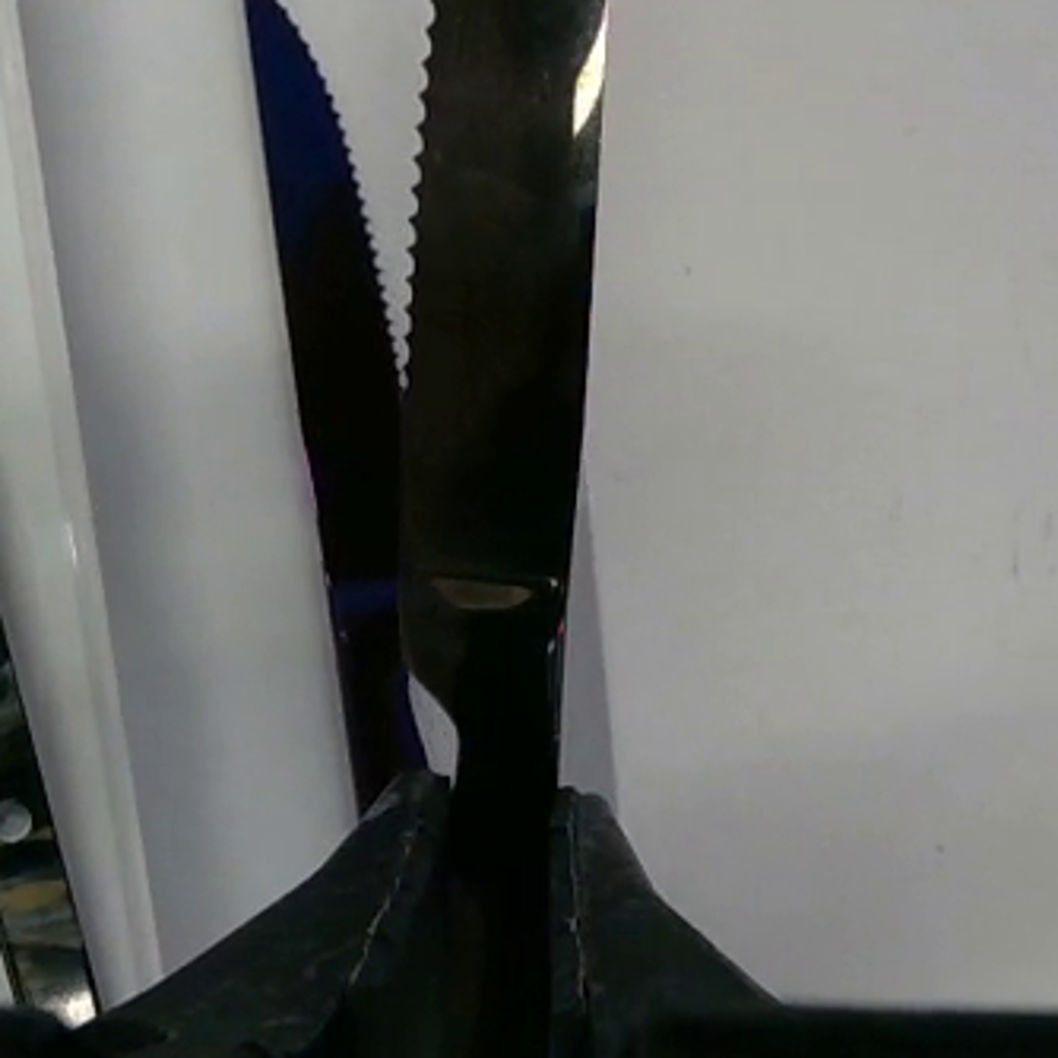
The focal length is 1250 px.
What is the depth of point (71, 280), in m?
0.203
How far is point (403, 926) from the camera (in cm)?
10.0
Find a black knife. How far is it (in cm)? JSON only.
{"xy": [521, 26], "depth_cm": 12.3}
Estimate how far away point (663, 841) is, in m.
0.263
